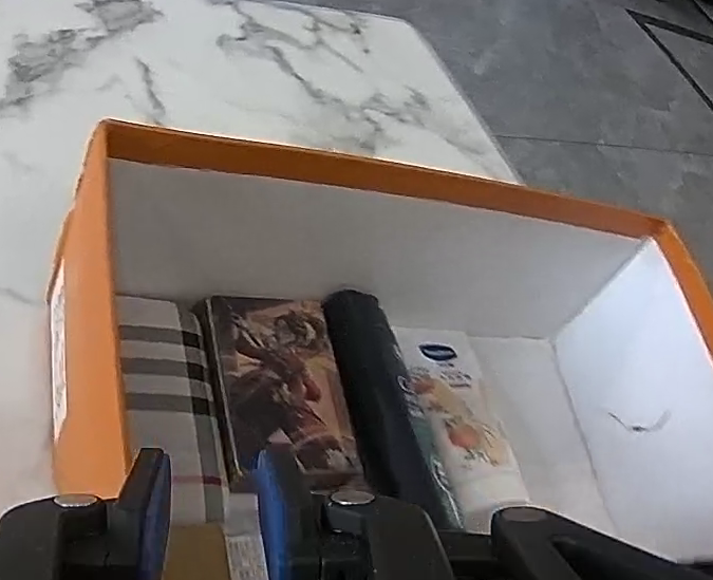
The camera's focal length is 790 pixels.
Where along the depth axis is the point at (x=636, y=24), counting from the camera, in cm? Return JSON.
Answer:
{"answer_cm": 226.9}
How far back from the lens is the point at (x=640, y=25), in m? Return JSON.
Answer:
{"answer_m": 2.313}
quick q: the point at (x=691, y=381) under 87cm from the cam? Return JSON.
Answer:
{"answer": true}
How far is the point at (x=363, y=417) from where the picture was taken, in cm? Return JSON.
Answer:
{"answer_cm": 34.5}
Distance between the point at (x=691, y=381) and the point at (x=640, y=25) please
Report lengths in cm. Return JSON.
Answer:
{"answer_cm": 225.8}
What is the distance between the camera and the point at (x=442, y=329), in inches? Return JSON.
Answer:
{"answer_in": 16.9}
